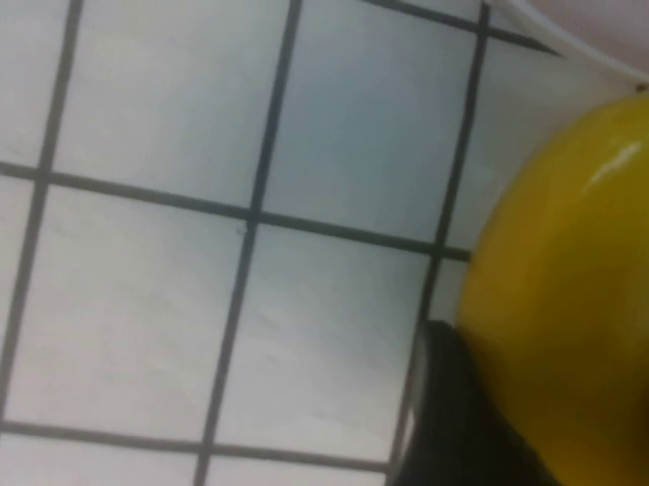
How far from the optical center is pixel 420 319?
0.14 m

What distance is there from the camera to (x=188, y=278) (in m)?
0.13

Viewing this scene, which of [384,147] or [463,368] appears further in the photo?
[384,147]

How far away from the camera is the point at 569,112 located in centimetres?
14.2

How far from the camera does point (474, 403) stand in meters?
0.09

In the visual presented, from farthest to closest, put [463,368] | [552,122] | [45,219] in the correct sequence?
1. [552,122]
2. [45,219]
3. [463,368]

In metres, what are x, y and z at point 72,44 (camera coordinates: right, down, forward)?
(-0.048, -0.041, 0.119)

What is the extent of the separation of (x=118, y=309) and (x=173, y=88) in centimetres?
4.6

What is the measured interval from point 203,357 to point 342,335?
30 mm

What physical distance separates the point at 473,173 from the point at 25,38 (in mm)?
95

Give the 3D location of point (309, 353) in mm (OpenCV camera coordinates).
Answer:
(-3, 21, 132)

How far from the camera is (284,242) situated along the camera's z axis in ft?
0.42

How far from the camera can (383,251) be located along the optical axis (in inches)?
5.28

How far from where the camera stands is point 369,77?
13.2 centimetres

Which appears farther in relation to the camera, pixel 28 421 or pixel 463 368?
pixel 28 421

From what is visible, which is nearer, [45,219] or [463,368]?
[463,368]

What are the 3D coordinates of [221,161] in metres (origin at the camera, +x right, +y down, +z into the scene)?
(-0.021, -0.019, 0.126)

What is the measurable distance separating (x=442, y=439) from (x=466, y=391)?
0.048ft

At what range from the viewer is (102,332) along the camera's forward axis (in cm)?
12.3

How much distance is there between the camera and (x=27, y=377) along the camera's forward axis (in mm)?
120

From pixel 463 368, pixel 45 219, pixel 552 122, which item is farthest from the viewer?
pixel 552 122

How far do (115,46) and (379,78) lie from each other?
5.4 centimetres

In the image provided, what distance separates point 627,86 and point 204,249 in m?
0.10
